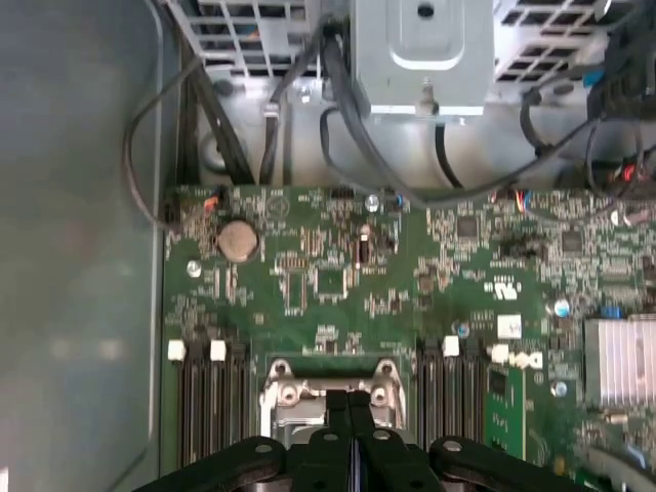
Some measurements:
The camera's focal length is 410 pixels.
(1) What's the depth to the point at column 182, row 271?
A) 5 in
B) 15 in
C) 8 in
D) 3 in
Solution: C
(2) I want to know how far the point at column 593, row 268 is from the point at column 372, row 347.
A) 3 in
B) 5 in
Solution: B
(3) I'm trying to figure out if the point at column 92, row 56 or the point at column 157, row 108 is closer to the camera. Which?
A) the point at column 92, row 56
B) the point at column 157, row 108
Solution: A
